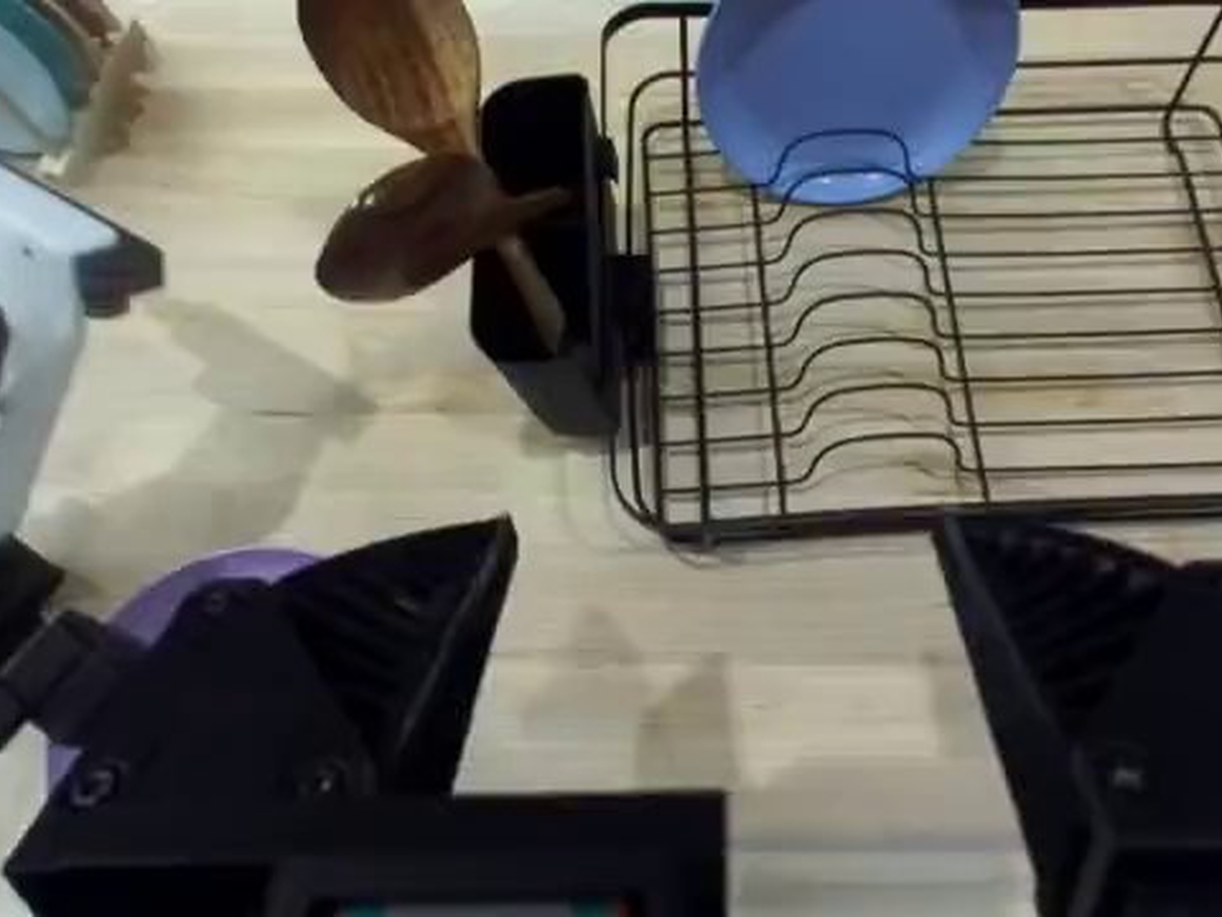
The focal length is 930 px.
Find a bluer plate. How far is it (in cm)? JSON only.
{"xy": [854, 92], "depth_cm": 53.1}
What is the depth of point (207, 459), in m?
0.51
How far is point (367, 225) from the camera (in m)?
0.29
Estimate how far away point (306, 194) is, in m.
0.57
